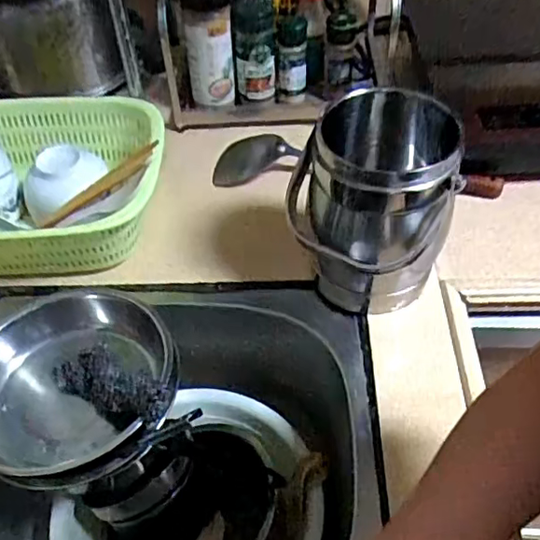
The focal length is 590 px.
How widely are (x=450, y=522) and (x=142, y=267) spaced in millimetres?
467

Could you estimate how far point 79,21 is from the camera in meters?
0.851

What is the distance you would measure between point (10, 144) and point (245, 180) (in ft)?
1.036

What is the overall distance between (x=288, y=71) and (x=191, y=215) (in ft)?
0.902

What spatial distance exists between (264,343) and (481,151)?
0.334 m

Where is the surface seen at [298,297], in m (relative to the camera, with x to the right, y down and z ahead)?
(0.032, 0.034, 0.660)

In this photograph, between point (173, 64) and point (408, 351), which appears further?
point (173, 64)

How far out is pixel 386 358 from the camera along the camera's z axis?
23.63 inches

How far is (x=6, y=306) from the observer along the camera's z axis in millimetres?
669

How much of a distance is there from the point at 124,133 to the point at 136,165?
0.143 metres

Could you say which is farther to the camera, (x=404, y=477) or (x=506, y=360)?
(x=506, y=360)

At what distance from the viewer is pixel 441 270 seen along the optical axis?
2.203 feet

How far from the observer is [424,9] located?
107.5cm

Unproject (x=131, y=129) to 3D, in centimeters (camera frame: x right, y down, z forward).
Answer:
(-17.7, -17.3, 79.0)

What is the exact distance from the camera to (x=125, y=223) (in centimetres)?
62.1

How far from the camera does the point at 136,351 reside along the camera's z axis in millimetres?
605

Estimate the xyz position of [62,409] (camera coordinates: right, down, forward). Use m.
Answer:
(-0.208, 0.141, 0.573)

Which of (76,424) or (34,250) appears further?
(34,250)

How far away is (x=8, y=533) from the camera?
1.884 ft

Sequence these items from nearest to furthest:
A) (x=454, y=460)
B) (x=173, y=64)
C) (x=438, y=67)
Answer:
(x=454, y=460)
(x=173, y=64)
(x=438, y=67)

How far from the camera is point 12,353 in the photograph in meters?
0.563

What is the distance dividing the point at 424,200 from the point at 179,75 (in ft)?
1.577

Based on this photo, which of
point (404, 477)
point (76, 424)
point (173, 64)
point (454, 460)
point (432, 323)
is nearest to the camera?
point (454, 460)
